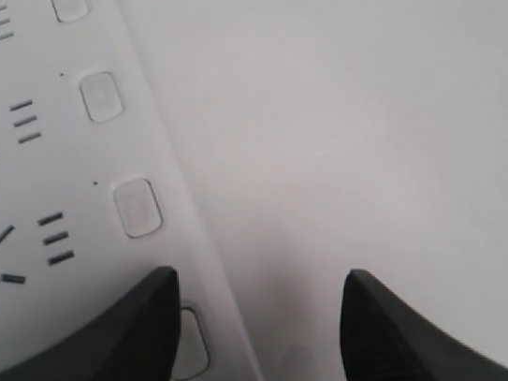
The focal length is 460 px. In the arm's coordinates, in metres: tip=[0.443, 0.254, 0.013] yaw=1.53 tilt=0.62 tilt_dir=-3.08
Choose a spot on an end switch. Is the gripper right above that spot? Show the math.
End switch: at (192, 344)
Where the gripper would land: (263, 325)
Error right in the image ≈ -0.021 m
Error up in the image ≈ -0.005 m
Image right, in the arm's axes = (cos(yaw), sin(yaw)) = (cos(1.53), sin(1.53)) = (0.041, 0.999)
Image up, in the arm's axes = (-sin(yaw), cos(yaw)) = (-0.999, 0.041)
Move = error right × image right + error up × image up = -0.021 × (0.041, 0.999) + (-0.005) × (-0.999, 0.041) = (0.004, -0.021) m
Target = tip + move = (0.443, 0.254) + (0.004, -0.021) = (0.447, 0.233) m
Distance to move = √(0.004² + (-0.021)²) = 0.021 m
Lined up (within 0.02 m)? 0.021 ≥ 0.02, so no
